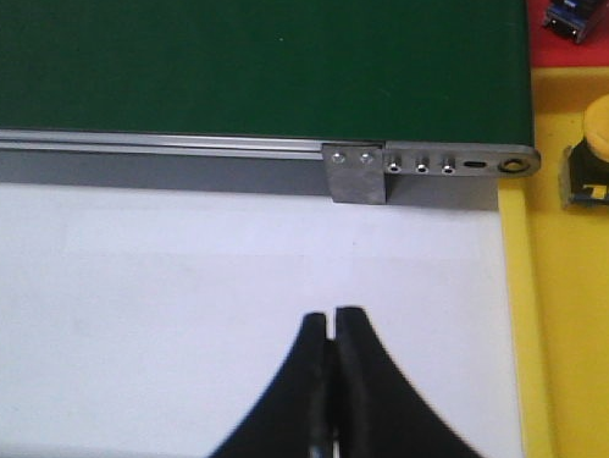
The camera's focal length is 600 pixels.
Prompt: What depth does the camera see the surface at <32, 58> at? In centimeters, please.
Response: roughly 36.6 cm

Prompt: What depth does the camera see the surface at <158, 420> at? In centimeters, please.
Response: roughly 34.4 cm

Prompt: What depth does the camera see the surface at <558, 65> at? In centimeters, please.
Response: roughly 36.6 cm

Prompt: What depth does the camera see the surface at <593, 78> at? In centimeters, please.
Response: roughly 35.9 cm

